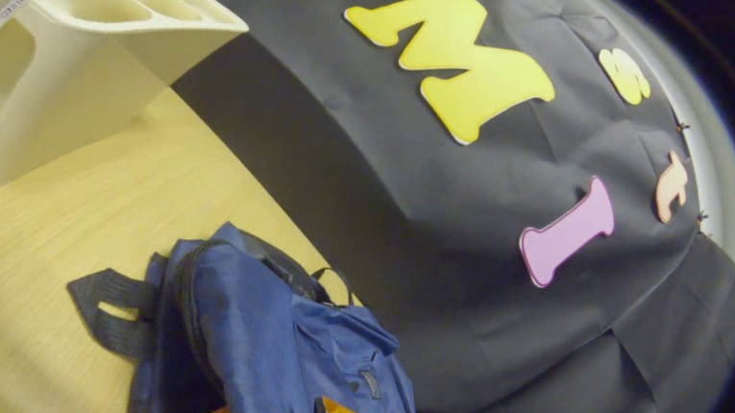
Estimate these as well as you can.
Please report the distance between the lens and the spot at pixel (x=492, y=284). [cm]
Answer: about 64 centimetres
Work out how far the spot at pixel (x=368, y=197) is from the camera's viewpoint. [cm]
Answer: about 58 centimetres
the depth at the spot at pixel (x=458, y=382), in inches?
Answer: about 27 inches
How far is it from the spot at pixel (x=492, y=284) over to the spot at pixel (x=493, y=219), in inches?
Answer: about 6 inches
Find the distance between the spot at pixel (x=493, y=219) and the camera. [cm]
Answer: about 60 centimetres
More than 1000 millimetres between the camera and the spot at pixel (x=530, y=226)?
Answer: no
